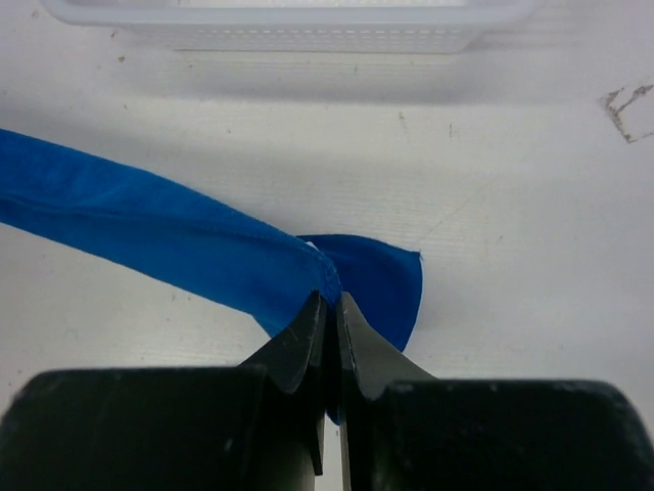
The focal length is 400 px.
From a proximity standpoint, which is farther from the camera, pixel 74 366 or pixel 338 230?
pixel 74 366

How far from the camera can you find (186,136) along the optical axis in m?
0.367

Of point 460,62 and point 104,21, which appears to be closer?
point 104,21

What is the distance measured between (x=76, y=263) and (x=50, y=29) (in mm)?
233

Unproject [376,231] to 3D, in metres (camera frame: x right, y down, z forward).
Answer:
(0.035, -0.017, 0.339)

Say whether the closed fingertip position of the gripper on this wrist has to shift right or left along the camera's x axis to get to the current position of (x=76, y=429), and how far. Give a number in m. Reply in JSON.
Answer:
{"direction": "left", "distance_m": 0.019}

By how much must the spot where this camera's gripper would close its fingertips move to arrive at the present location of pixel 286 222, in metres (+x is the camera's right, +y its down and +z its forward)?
(-0.041, -0.043, 0.201)

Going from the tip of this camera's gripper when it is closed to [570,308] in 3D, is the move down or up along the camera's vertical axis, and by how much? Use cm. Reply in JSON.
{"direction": "down", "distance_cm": 2.7}

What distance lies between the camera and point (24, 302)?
380 millimetres

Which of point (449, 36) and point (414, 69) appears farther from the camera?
point (414, 69)

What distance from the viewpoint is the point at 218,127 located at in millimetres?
363

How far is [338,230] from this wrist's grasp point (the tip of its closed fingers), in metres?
0.197

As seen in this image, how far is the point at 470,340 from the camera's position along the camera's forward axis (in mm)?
325

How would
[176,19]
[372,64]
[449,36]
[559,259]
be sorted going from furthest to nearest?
1. [372,64]
2. [559,259]
3. [449,36]
4. [176,19]

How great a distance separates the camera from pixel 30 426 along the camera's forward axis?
0.032m

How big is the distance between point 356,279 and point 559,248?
165 millimetres

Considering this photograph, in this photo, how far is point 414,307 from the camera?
1.085 ft

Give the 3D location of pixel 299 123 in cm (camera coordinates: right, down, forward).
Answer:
(-3.1, -11.3, 35.3)

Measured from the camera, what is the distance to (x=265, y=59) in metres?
0.359

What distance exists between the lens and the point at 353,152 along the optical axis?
345mm

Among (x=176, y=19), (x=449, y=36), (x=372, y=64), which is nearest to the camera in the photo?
(x=176, y=19)

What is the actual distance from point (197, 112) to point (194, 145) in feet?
0.103

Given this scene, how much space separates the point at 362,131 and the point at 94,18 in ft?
0.684

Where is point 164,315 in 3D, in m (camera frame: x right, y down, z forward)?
(-0.154, 0.057, 0.361)

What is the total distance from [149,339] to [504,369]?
0.307m

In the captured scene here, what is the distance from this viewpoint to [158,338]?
36.0cm

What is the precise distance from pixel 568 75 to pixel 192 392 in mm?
387
